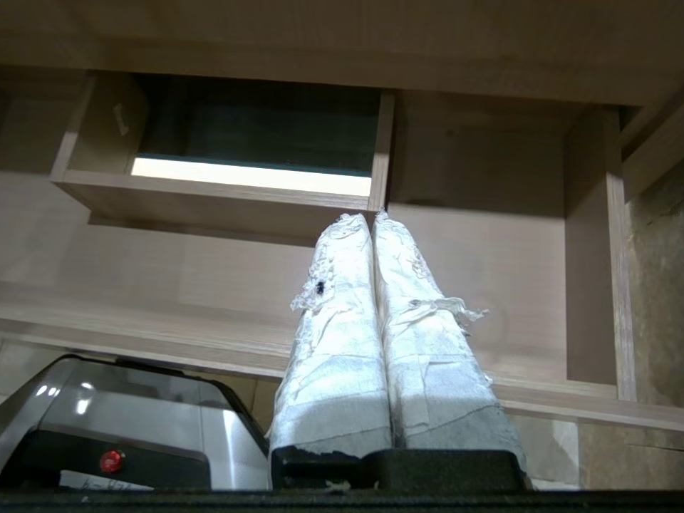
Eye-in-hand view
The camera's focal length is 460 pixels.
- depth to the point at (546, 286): 62 centimeters
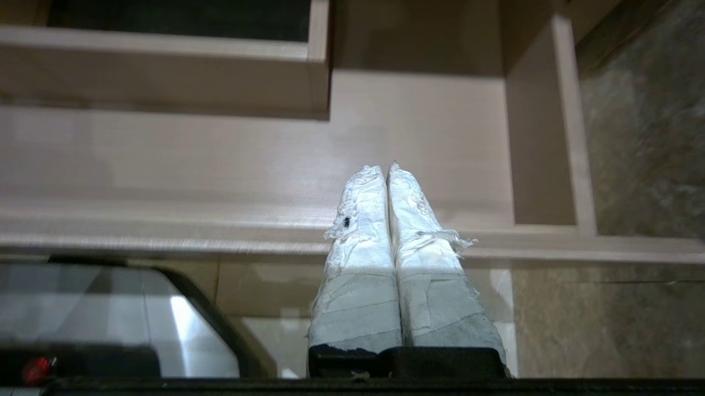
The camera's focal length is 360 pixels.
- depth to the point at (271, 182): 45 centimeters
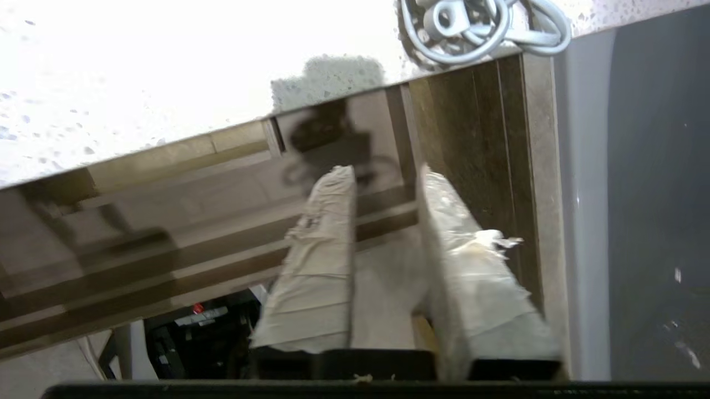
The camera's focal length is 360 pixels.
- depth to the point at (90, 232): 77 centimeters
